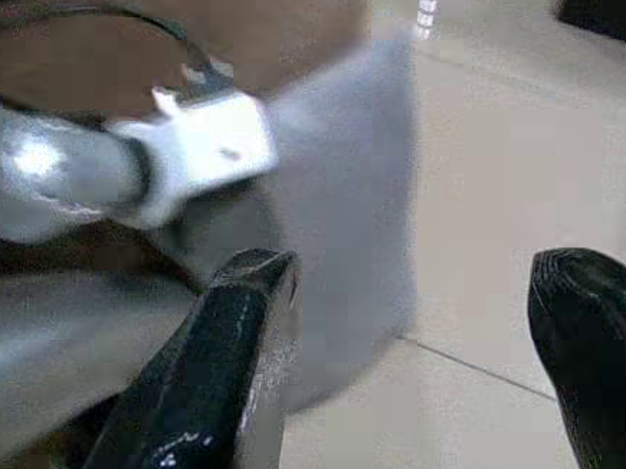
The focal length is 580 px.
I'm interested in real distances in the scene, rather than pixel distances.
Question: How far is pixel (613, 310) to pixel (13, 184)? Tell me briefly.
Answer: The distance is about 0.292 m.

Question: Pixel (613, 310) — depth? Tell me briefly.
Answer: Approximately 0.070 m.

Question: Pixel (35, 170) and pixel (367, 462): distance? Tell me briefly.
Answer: Looks like 0.512 m.

